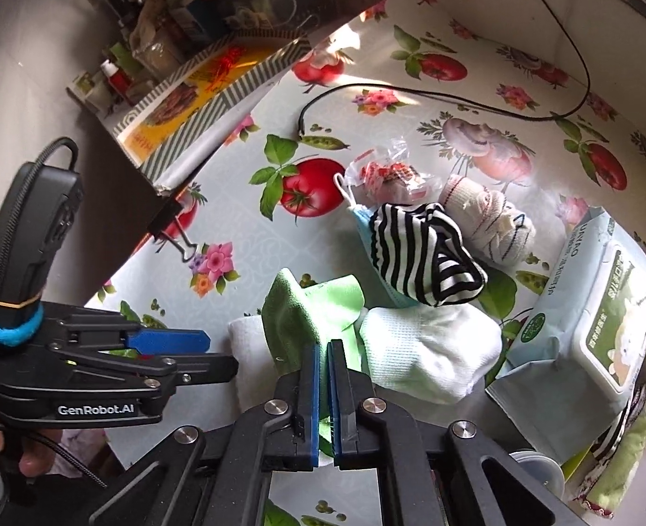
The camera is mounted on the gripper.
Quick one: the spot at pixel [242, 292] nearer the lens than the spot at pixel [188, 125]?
Yes
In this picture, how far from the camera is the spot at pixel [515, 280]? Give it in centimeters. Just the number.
19.1
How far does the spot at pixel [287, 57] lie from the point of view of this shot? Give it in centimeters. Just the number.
36.1
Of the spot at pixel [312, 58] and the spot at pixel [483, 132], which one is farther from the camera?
spot at pixel [312, 58]
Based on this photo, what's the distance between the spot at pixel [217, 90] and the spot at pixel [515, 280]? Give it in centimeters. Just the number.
48.0
